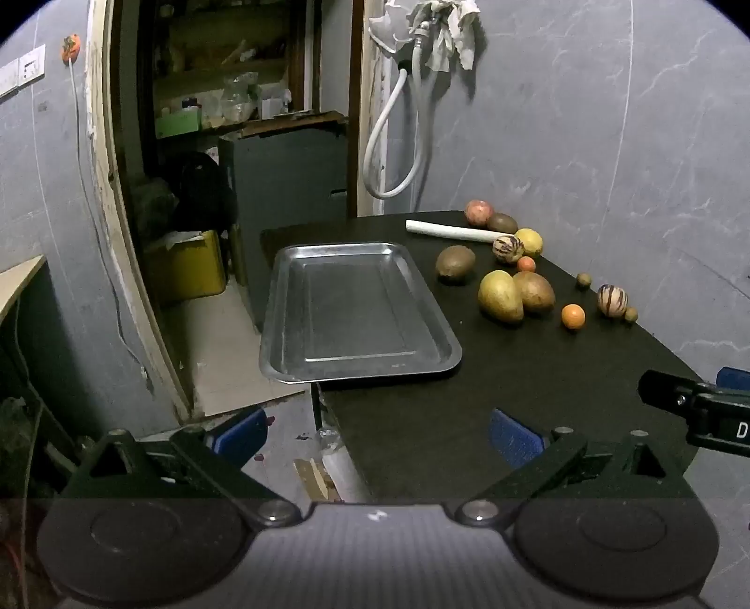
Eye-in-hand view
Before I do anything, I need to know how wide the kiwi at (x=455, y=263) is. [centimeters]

A grasp on the kiwi at (x=455, y=263) requires a jaw opening of about 5.7 centimeters.

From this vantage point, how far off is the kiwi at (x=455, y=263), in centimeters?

The distance from the camera to the kiwi at (x=455, y=263) is 47.4 centimeters.

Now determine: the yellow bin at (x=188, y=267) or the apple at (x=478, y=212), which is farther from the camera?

Of the yellow bin at (x=188, y=267) and the apple at (x=478, y=212), the one sitting further away is the yellow bin.

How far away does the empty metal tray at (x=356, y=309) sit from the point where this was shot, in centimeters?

Along the camera's viewing axis, the empty metal tray at (x=356, y=309) is 43.4 centimeters out.

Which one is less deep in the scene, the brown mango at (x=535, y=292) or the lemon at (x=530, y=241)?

Of the brown mango at (x=535, y=292) and the lemon at (x=530, y=241), the one in front from the camera's view is the brown mango.

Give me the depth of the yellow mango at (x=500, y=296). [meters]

The z-distance from the camera to the yellow mango at (x=500, y=296) is 0.400 meters.

